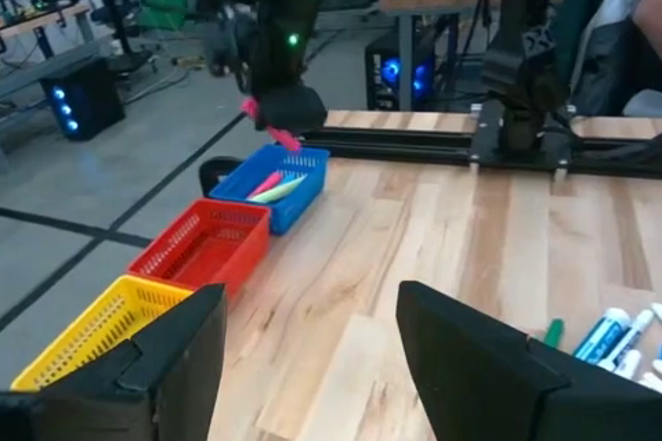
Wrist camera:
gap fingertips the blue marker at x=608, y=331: 15.3 in
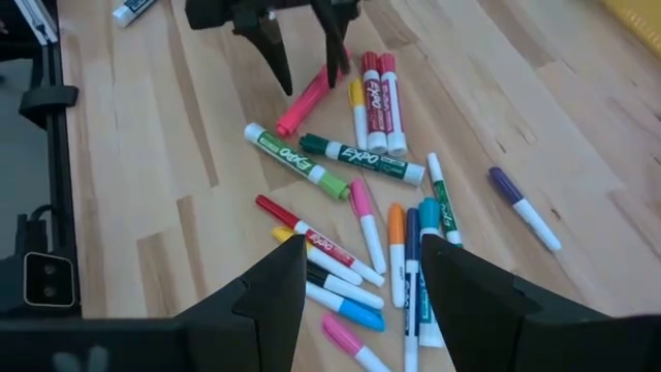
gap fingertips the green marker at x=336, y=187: 7.8 in
